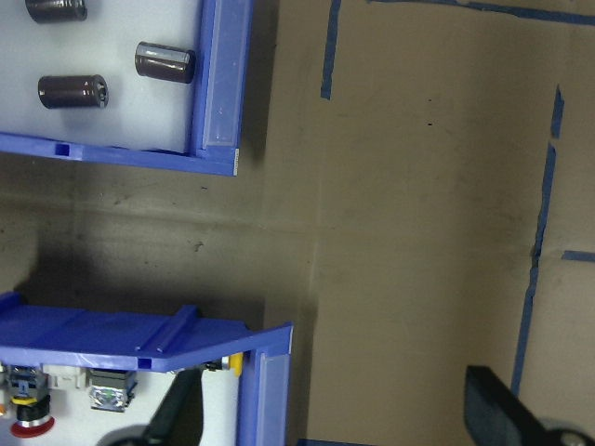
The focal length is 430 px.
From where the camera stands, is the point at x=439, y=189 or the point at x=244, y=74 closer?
the point at x=244, y=74
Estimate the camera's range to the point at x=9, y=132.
41.7 cm
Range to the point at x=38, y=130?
41.9 cm
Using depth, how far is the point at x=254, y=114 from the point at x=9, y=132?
23.8 cm
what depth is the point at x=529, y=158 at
43.7 cm
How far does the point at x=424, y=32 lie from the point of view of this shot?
42.4 cm
